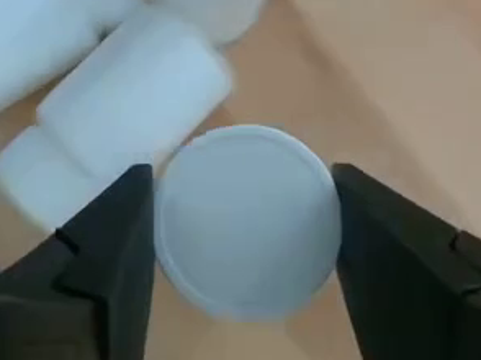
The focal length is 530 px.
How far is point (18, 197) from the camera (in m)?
0.150
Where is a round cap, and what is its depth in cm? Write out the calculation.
Pixel: (247, 211)
Opposite edges: (247, 126), (247, 319)
Apparent size = 319 - 126 = 193 px
True size ≈ 3.5 cm
Depth = focal length * true size / apparent size = 530 * 3.5 / 193 = 9.6 cm
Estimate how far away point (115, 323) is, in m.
0.072
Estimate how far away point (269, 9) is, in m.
0.197
